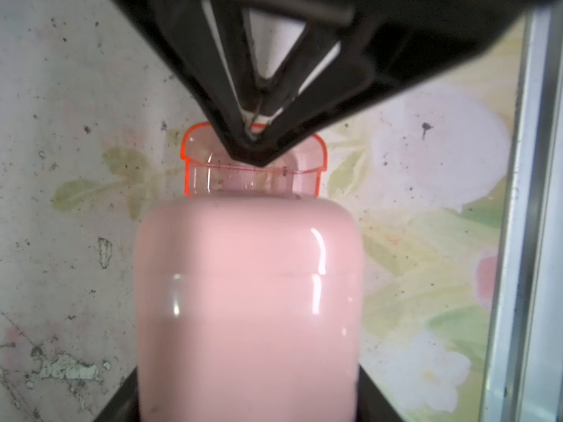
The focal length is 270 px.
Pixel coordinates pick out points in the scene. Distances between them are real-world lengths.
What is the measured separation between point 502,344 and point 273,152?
16.2 cm

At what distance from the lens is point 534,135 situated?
15.3 cm

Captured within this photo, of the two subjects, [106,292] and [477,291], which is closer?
[106,292]

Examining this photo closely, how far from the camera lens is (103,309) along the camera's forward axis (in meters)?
0.127

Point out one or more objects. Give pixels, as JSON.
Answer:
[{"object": "pink pencil sharpener", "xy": [247, 321]}]

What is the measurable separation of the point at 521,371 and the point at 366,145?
0.469 ft

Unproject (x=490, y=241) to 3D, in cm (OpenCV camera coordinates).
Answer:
(10.7, 1.5, 15.5)

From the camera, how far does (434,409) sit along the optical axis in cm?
15.9

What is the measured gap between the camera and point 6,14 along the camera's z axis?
0.356ft

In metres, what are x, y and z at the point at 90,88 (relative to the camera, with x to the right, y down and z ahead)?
(-0.094, -0.056, 0.117)

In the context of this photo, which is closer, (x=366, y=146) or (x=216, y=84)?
(x=216, y=84)

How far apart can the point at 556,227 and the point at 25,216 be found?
273 millimetres

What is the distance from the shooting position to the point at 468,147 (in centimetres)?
14.8

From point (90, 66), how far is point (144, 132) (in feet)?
0.129

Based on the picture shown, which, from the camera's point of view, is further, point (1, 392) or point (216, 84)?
point (1, 392)

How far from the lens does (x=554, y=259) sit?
0.161 meters

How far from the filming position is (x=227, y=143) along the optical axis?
0.094 metres

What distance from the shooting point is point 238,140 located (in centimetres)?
9.1
